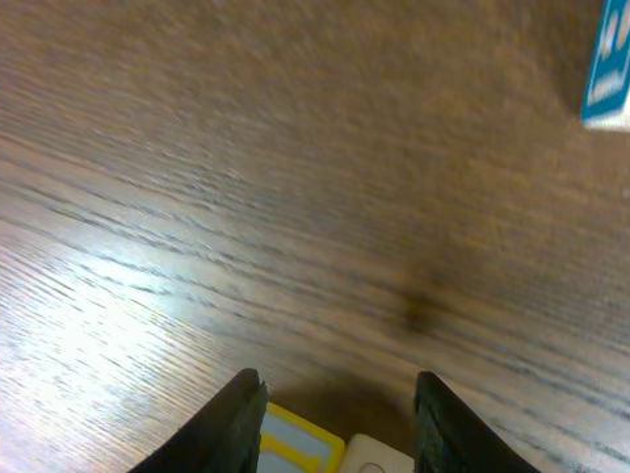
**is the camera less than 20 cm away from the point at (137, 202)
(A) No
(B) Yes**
(B) Yes

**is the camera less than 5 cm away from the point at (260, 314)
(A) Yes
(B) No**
(B) No

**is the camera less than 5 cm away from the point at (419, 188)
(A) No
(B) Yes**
(A) No

